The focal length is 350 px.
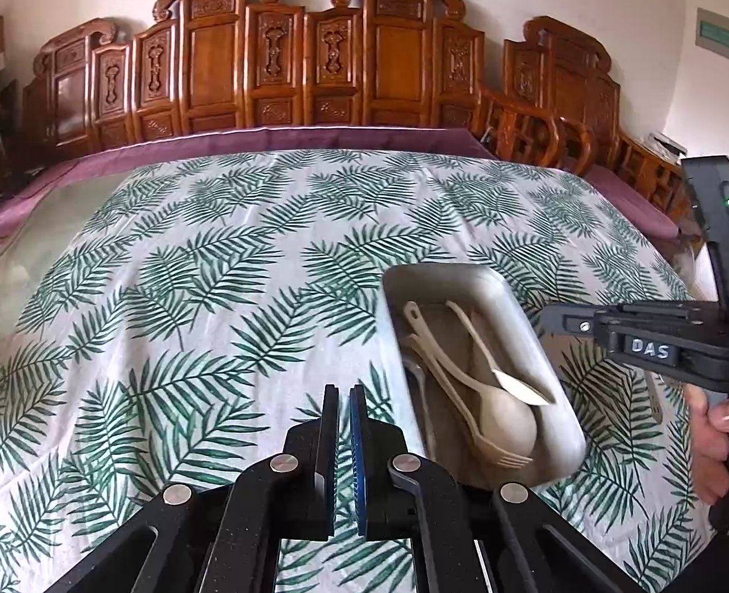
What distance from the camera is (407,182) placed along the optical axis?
56.5 centimetres

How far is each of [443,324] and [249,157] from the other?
51.0 centimetres

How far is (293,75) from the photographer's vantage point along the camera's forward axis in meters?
1.07

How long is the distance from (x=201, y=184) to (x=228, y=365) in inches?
15.33

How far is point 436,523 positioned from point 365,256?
35.4 centimetres

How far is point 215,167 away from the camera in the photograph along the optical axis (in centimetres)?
58.0

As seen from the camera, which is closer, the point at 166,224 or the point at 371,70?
the point at 166,224

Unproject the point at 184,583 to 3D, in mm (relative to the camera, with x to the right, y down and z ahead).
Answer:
(-35, 57, 43)

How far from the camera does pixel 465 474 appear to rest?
223 millimetres

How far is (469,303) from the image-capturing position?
343 mm

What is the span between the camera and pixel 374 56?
1.07 m

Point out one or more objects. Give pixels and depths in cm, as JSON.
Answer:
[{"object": "beige fork", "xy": [499, 456], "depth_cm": 22.1}, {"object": "grey rectangular tray", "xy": [463, 279], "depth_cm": 32.5}, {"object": "white spoon", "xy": [513, 383], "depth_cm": 24.2}, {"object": "beige spoon", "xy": [505, 422], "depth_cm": 22.8}]

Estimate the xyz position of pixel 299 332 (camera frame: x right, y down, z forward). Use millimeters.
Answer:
(-60, 33, 311)

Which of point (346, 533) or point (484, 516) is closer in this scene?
point (484, 516)

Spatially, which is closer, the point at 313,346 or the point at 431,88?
the point at 313,346

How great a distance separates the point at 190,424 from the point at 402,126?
1269mm

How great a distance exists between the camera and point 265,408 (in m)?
0.25

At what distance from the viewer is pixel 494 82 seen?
1.18 meters
